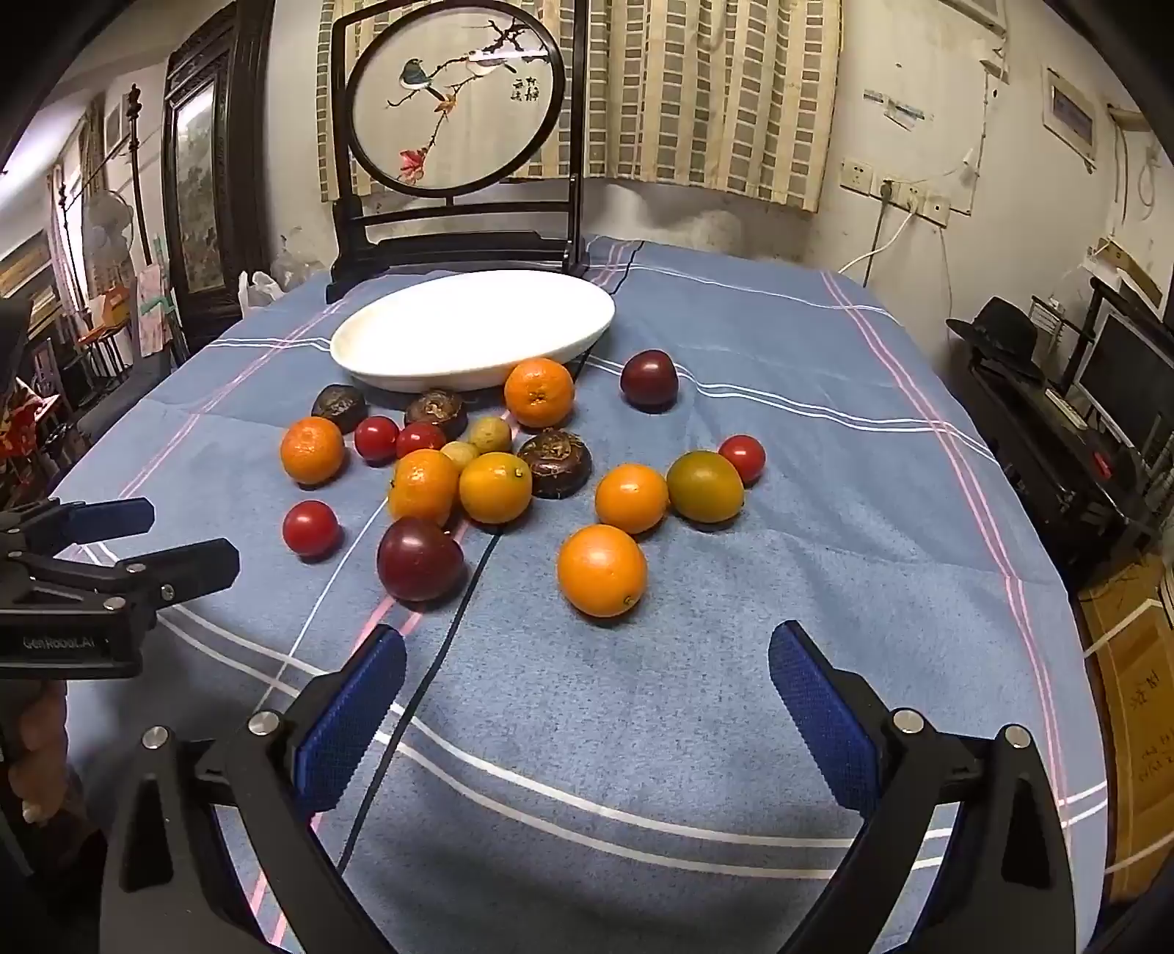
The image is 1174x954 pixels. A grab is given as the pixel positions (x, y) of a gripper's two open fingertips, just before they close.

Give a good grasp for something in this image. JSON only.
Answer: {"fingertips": [[372, 564], [486, 576]]}

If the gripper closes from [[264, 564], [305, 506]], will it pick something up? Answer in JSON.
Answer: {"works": false, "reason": "slips"}

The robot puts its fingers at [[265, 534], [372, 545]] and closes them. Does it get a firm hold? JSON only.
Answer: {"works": true}

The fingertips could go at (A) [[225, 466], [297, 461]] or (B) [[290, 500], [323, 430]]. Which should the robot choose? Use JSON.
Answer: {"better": "B", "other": "finger_hits_object"}

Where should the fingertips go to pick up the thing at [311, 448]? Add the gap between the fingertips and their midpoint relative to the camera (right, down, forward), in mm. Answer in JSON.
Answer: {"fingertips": [[277, 482], [351, 434]], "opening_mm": 61, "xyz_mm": [-180, -27, 255]}

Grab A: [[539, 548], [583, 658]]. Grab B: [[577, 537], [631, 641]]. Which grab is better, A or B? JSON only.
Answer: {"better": "B", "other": "slips"}

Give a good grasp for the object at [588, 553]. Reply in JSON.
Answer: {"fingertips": [[533, 580], [666, 591]]}

